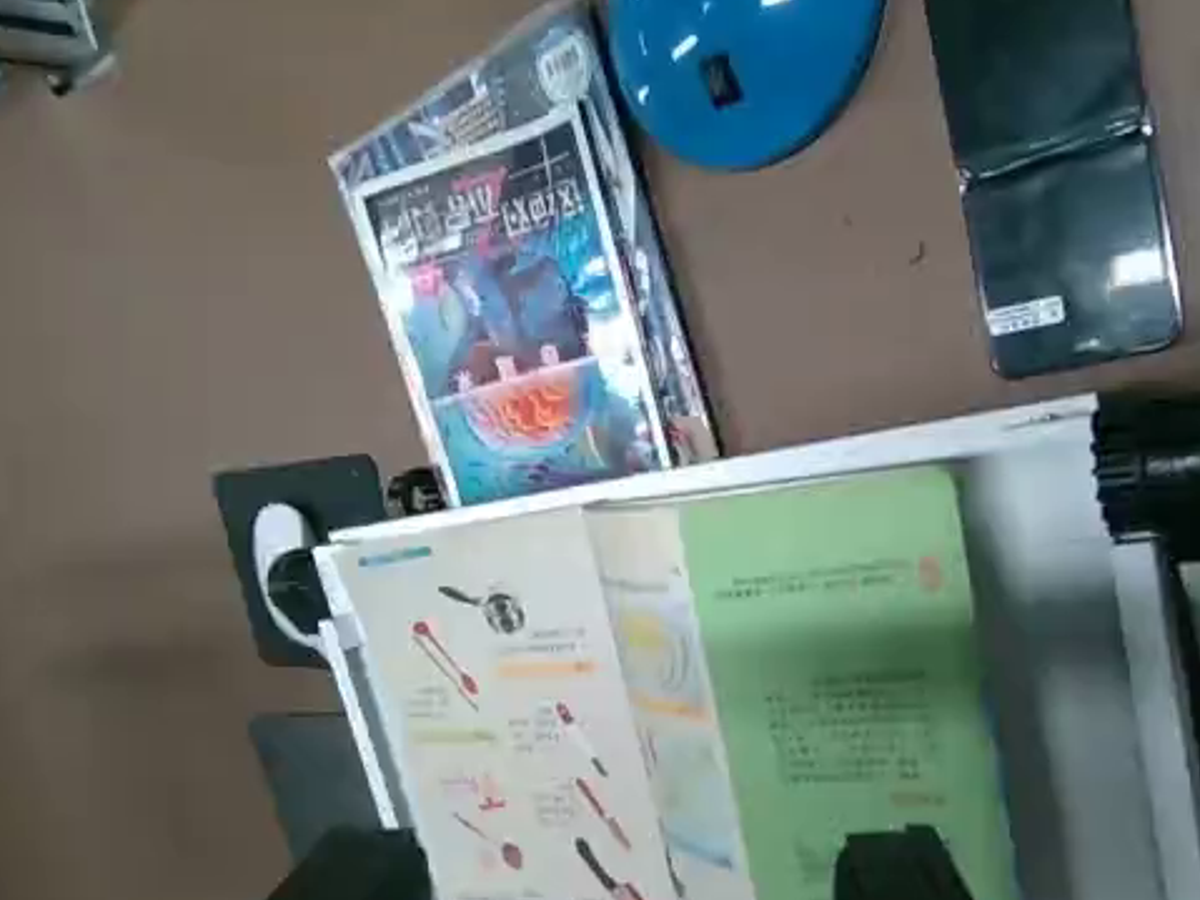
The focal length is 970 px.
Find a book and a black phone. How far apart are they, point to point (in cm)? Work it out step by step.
Book: at (652, 705), depth ~ 36.0 cm
Black phone: at (1030, 11), depth ~ 36.8 cm
Gap across the image ~ 30.1 cm
Depth gap = 36.8 - 36.0 = 0.8 cm
Straight-line distance = sqrt(gap across the image**2 + depth gap**2) = sqrt(30.1**2 + 0.8**2) = 30.1 cm
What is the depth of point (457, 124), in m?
0.535
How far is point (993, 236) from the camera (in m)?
0.395
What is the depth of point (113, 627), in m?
0.946
